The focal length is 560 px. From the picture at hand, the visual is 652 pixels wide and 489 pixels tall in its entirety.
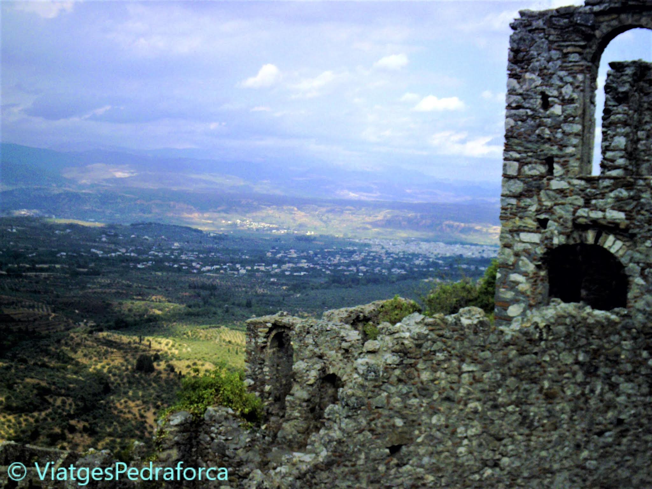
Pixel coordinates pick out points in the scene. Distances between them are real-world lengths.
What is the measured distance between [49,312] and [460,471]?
54.0 meters

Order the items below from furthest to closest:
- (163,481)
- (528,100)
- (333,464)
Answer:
(163,481) → (528,100) → (333,464)

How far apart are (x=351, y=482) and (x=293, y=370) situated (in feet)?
20.2

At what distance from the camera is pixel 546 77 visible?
8844 millimetres

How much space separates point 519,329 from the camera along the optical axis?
7.52 m

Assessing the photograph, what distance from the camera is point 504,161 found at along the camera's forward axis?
29.9 ft

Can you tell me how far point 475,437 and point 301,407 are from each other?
17.6 ft

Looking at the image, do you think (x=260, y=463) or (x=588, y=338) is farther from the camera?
(x=260, y=463)

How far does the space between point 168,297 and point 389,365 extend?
69.8 metres

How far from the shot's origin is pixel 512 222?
9.04 meters

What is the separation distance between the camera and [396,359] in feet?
23.6

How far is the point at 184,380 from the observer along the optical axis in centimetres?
1434

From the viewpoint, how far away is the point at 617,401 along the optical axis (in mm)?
7945

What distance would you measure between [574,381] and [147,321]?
176 feet

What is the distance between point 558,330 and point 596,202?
2064mm

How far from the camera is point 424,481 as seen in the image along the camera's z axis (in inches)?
289

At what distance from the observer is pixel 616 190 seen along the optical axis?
26.7 feet

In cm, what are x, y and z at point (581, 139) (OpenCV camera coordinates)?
(397, -163, 878)

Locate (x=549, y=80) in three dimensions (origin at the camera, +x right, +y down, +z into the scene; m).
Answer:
(3.50, -2.56, 8.84)

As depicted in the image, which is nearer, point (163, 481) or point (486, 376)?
point (486, 376)

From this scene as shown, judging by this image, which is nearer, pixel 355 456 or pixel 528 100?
pixel 355 456

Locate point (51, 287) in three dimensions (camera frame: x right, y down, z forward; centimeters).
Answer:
(-3223, 506, 6631)

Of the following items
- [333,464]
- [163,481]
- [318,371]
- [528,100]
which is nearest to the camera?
[333,464]
